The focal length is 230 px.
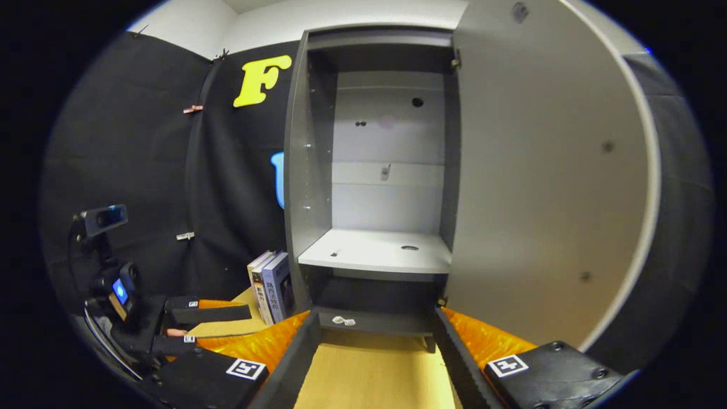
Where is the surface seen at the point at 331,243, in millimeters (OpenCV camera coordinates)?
(-74, 101, 518)

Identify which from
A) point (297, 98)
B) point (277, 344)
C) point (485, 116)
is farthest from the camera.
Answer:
point (297, 98)

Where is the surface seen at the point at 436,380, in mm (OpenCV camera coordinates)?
(156, 440, 341)

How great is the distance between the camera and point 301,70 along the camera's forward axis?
38.4cm

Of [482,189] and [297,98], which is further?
[297,98]

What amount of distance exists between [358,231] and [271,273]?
265 millimetres

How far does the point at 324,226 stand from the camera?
1.918 ft

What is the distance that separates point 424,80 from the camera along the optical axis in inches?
23.34

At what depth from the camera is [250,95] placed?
82.0 centimetres

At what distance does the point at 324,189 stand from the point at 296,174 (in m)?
0.16

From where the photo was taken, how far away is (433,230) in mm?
631

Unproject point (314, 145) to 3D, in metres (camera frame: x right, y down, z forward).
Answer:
(-0.115, -0.153, 0.505)

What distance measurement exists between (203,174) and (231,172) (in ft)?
0.57

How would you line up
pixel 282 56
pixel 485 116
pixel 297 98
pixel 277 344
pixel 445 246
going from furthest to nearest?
pixel 282 56 → pixel 445 246 → pixel 297 98 → pixel 485 116 → pixel 277 344

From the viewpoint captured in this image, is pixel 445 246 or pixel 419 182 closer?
pixel 445 246

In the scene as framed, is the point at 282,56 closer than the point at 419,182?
No

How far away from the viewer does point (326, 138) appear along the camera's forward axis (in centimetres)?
58.6

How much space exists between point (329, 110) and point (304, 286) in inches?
20.45

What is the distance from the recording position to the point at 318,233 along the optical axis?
539 millimetres

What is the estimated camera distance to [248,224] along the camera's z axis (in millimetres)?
894

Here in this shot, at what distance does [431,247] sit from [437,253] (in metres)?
0.04

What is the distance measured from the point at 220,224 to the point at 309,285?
0.68m

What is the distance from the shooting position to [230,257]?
912 millimetres
